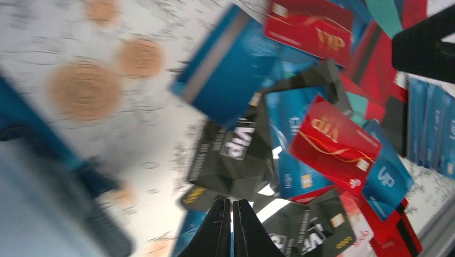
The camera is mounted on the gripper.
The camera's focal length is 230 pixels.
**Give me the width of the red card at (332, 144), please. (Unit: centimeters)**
~5.4 cm

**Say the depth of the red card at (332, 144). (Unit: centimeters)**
~19.5 cm

